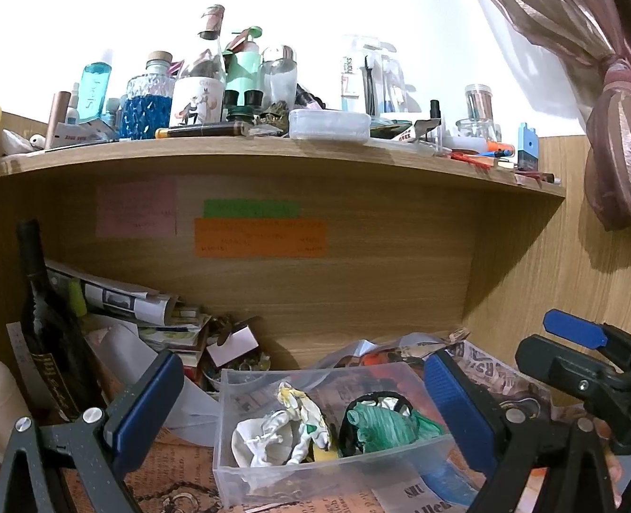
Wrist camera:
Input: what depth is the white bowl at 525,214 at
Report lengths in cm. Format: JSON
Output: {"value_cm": null}
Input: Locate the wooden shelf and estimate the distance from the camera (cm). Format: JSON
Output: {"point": [257, 154], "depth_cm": 21.8}
